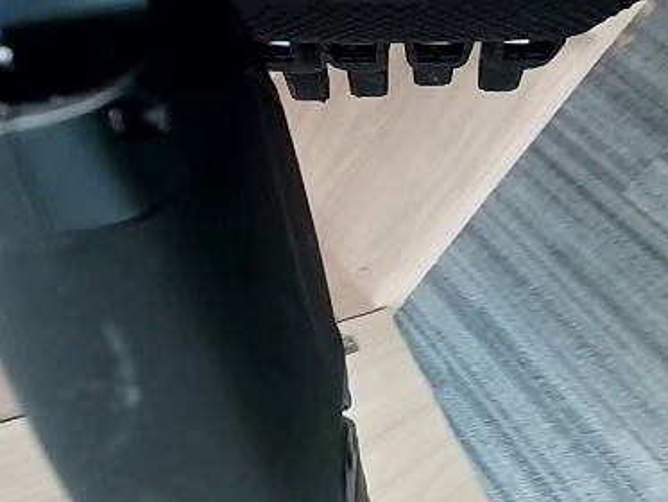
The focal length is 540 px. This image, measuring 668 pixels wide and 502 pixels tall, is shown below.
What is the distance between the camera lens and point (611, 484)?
23.02 inches

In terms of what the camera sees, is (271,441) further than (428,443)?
No

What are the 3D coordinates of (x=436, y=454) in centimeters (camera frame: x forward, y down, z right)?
(62.8, 23.1, 11.7)

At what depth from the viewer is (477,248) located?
0.671m

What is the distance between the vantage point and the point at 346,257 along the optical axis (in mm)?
732

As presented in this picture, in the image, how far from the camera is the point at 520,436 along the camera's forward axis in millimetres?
654

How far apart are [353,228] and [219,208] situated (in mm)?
663

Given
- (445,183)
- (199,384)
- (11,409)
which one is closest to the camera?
(199,384)

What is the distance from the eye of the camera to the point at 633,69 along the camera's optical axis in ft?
1.731

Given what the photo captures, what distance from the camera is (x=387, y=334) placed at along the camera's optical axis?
2.263 ft

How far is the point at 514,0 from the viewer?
2.30 inches

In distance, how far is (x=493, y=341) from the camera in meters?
0.668

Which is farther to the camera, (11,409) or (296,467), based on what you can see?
(11,409)

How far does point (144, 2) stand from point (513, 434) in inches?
27.56

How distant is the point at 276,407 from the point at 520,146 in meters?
0.598

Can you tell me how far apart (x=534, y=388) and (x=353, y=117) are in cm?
40.3

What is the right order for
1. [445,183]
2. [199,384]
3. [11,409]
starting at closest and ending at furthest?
[199,384]
[11,409]
[445,183]

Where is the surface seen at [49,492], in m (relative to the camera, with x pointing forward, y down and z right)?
(0.413, 0.162, -0.190)

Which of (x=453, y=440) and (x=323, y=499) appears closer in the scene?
(x=323, y=499)

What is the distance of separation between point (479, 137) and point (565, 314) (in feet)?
0.746

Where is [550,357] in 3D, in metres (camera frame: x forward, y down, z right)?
(0.619, 0.126, 0.253)

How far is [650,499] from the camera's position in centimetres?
55.9

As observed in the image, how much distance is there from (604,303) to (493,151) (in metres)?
0.210
